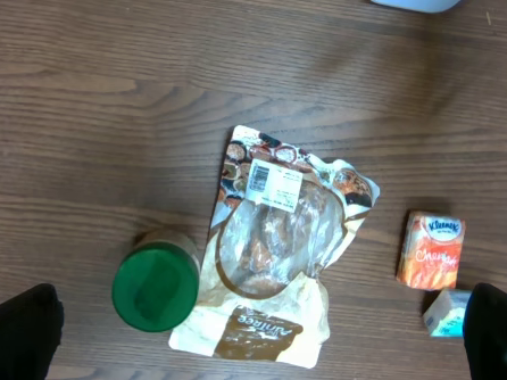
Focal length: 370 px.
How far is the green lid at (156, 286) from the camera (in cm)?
28.1
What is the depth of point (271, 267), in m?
0.348
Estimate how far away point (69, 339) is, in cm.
35.9
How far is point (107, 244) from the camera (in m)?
0.359
